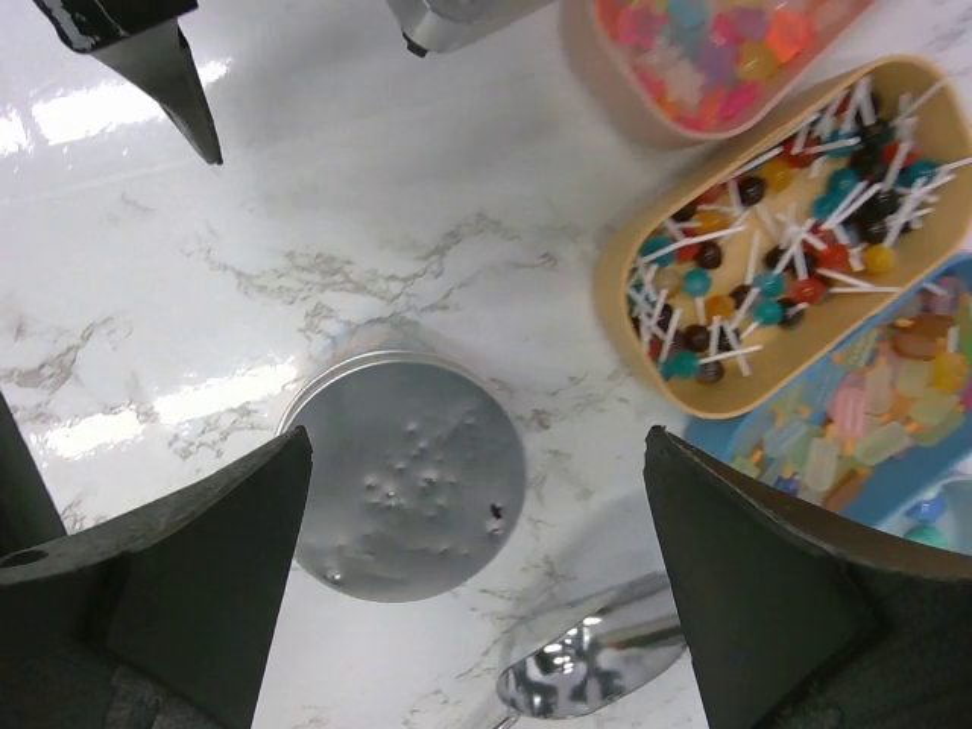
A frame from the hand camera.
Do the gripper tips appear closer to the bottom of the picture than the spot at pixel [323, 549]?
nope
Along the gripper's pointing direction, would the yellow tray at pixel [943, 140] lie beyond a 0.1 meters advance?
yep
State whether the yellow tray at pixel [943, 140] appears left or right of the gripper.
right
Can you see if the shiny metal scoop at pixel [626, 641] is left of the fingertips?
nope
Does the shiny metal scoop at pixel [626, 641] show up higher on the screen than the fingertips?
nope
